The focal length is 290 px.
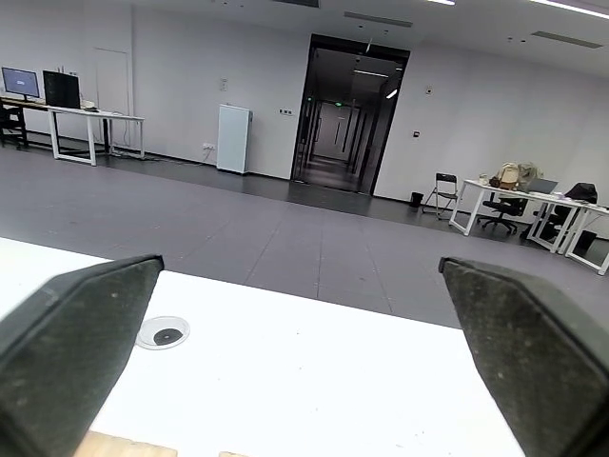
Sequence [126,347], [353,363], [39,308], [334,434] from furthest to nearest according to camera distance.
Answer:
[353,363], [334,434], [126,347], [39,308]

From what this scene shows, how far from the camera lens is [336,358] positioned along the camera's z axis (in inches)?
13.61

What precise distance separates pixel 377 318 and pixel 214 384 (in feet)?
0.83

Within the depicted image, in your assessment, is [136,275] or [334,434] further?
[334,434]

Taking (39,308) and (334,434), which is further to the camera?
(334,434)

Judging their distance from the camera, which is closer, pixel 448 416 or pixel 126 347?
pixel 126 347

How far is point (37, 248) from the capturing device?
18.29 inches

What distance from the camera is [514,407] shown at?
70 millimetres

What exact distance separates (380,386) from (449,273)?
10.46 inches

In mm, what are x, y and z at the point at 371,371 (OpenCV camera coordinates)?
(80, 147, 336)

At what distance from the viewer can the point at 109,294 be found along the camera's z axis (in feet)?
0.25

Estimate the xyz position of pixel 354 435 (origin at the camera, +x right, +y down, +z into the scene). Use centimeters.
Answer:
(4.6, 17.0, 25.9)

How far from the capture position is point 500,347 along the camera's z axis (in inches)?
2.90

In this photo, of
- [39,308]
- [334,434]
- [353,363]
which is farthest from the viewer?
[353,363]

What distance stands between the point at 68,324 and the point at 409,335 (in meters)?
0.42

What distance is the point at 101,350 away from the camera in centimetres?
7.3

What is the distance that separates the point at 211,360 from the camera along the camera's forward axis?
312 millimetres

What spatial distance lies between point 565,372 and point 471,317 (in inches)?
1.10

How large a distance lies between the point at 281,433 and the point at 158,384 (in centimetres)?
12.6

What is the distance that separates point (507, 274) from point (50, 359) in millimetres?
107

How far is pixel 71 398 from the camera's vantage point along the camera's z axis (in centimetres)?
6.4

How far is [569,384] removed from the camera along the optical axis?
0.188 feet

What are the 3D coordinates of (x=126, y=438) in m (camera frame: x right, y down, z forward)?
(-0.134, 0.147, 0.219)
